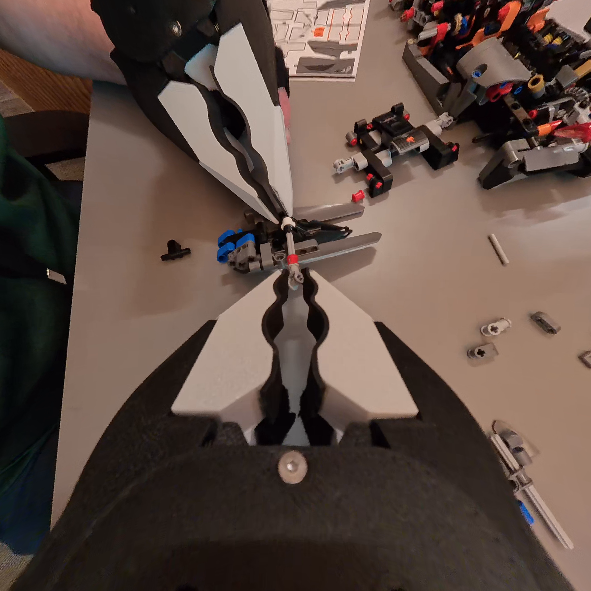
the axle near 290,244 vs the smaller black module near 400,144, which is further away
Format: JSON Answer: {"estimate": "smaller black module"}
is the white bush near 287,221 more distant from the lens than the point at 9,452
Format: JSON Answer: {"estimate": false}
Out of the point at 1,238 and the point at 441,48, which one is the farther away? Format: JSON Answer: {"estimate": "point at 441,48"}
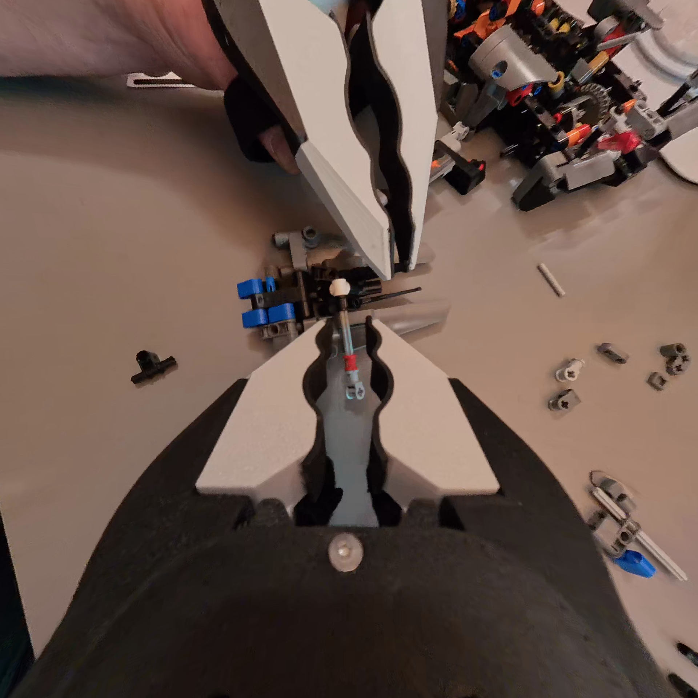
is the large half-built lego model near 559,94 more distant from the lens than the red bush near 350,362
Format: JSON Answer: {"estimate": true}
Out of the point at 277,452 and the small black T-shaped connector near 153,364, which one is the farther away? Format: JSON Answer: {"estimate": "small black T-shaped connector near 153,364"}
